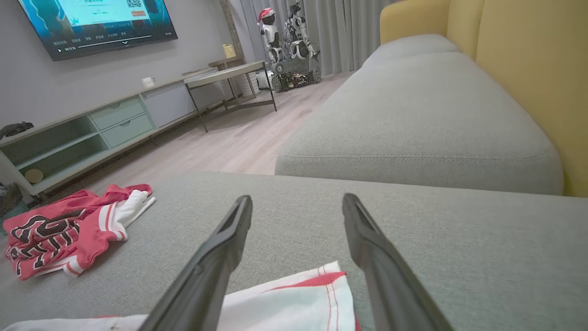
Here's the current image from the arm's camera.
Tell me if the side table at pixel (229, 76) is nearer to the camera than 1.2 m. No
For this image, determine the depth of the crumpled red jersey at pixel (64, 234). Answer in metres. 0.32 m, roughly.
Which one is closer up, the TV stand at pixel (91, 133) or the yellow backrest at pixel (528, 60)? The yellow backrest is closer.
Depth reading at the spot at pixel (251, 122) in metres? I'd say 2.14 m.
